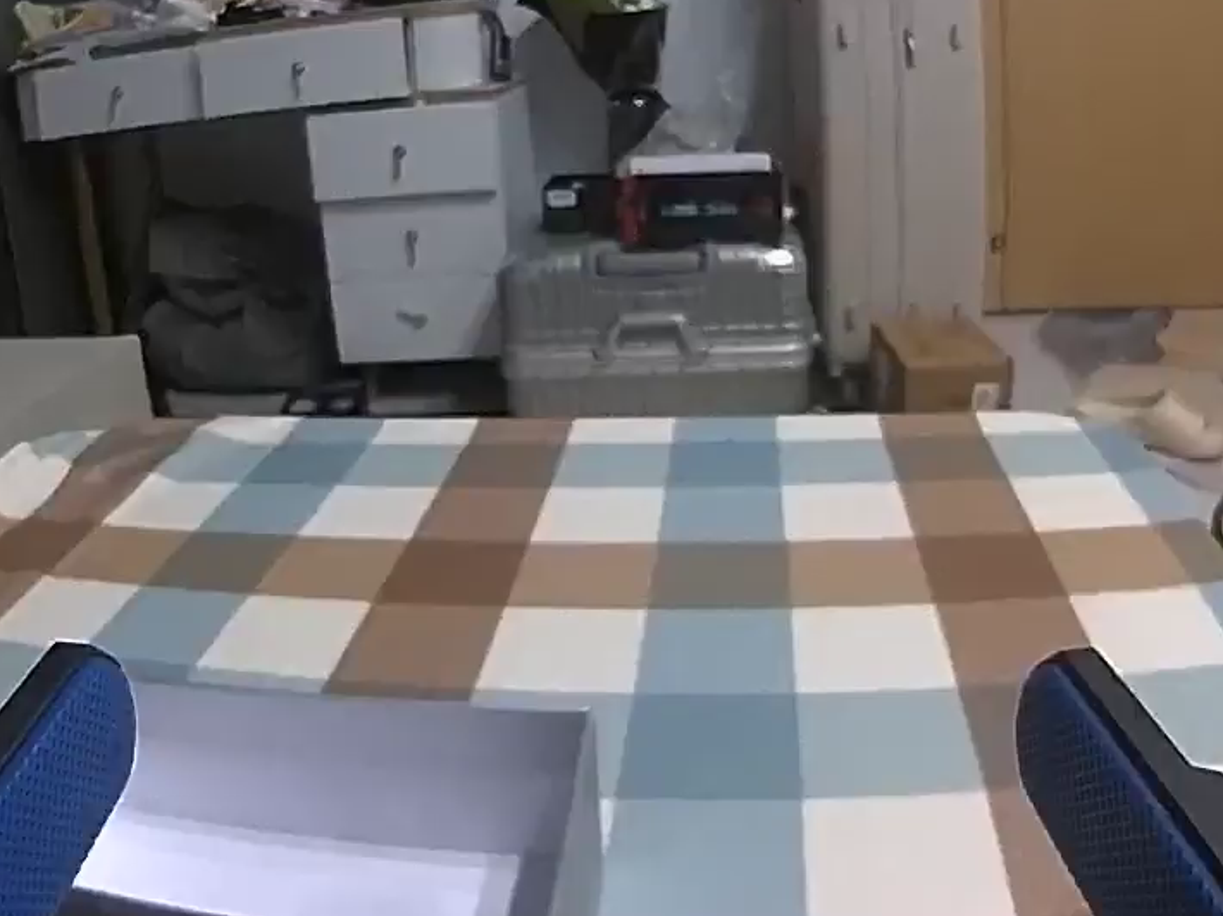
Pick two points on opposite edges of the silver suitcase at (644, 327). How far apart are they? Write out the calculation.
Physical size ≈ 46.6 cm
Opposite edges: (505, 329), (813, 325)
Apparent size = √((813 − 505)² + (329 − 325)²) = 308 px
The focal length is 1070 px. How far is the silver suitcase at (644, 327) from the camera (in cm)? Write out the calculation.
Depth = focal length × physical size ÷ apparent size = 1070 × 46.6 ÷ 308 = 161.9 cm
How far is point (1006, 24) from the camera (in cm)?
205.8
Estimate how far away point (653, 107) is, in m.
2.02
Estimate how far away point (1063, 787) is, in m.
0.10
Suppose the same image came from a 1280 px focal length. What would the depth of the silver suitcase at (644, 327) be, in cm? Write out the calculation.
Depth = focal length × physical size ÷ apparent size = 1280 × 46.6 ÷ 308 = 193.7 cm
